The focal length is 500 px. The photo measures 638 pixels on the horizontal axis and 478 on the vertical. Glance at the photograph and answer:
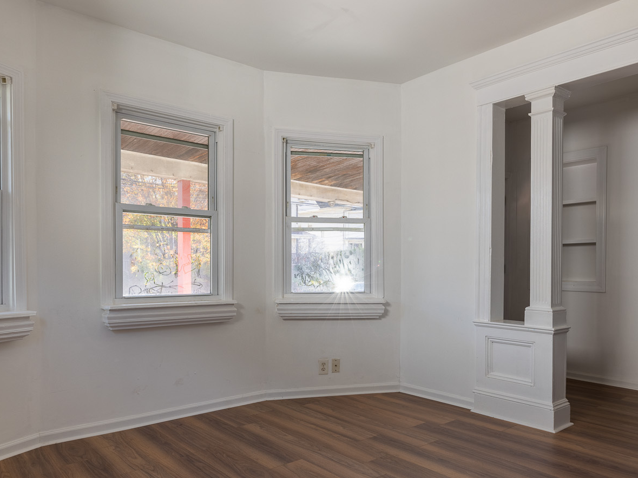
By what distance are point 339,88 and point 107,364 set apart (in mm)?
2914

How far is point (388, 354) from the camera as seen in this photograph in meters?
4.47

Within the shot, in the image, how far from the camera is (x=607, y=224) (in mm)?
4574

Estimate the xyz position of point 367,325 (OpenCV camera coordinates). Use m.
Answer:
(0.45, 0.79, 4.44)

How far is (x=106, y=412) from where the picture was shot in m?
3.51

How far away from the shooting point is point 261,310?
4.29m

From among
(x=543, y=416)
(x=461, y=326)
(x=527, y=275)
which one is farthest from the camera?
(x=527, y=275)

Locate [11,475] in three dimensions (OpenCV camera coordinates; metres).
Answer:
(-1.65, 1.29, 2.79)

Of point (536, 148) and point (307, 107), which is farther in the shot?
point (307, 107)

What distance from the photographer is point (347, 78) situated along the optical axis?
4.53 metres

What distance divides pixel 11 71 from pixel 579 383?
16.8 feet

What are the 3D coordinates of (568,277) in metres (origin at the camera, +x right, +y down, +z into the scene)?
(2.60, 0.40, 4.94)

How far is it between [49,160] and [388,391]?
317cm

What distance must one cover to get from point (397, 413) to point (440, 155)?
216 centimetres

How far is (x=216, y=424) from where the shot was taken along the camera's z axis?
11.9 feet

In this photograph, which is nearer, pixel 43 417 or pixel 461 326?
pixel 43 417

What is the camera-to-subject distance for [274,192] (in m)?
4.37

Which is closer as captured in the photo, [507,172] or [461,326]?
[461,326]

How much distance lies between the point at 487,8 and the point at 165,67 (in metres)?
2.34

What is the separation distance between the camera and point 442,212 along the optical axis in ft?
13.7

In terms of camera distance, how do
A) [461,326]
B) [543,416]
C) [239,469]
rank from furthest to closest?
[461,326] → [543,416] → [239,469]

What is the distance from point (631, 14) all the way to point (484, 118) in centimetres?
115

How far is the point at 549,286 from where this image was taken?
3367 millimetres
